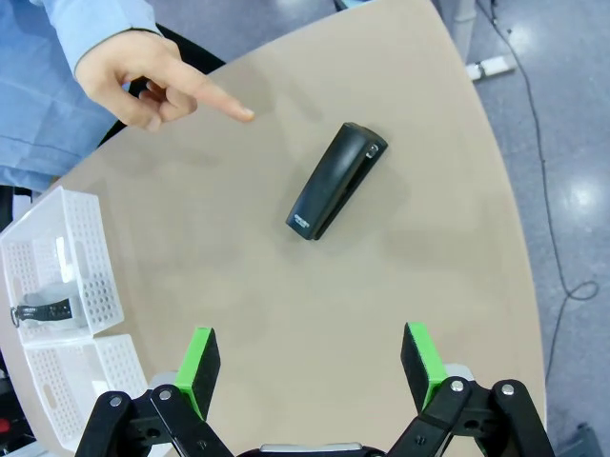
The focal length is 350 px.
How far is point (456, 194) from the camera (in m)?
0.302
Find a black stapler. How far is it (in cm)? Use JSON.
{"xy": [356, 147], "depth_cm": 27.4}
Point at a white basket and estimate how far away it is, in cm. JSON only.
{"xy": [55, 245], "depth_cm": 50.5}
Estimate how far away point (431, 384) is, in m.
0.098
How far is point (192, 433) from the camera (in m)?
0.077
